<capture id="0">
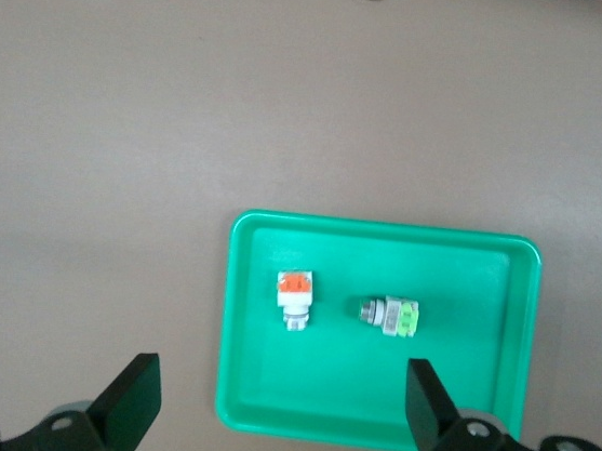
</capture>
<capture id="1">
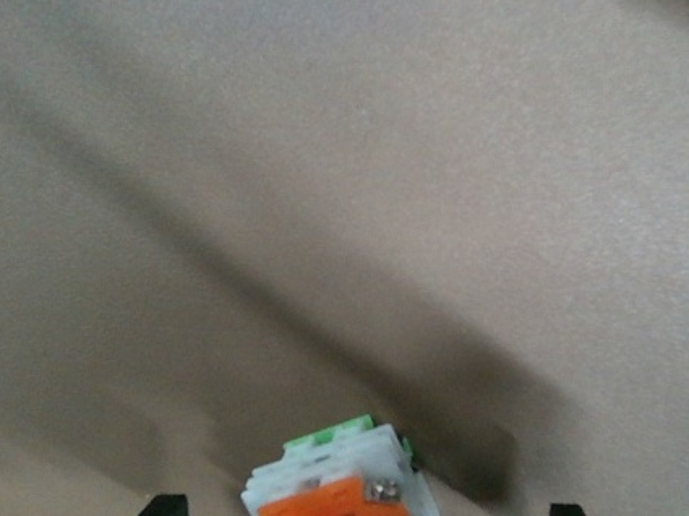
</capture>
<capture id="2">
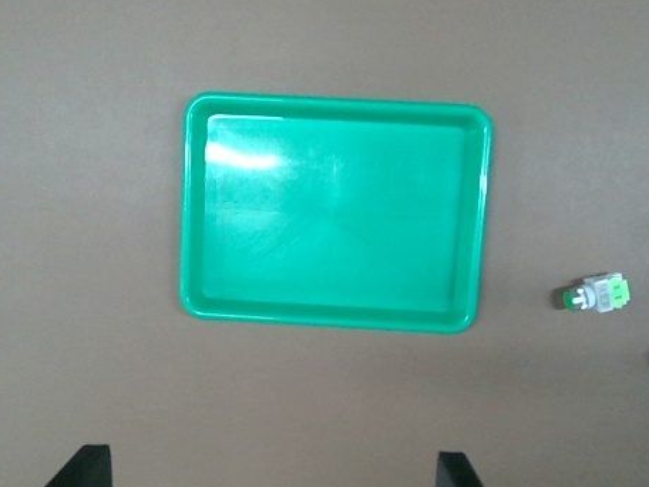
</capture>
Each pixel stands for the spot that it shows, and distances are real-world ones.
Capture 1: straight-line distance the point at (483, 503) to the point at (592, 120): 9.8 centimeters
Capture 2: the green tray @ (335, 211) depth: 64.1 centimeters
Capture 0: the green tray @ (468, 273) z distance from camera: 47.0 centimeters
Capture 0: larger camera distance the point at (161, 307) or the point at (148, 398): The point at (161, 307)
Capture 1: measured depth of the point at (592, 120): 13.2 centimeters
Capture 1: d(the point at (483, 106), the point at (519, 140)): 1.1 centimeters
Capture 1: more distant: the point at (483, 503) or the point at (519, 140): The point at (483, 503)
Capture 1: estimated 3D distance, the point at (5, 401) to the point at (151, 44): 9.6 centimeters
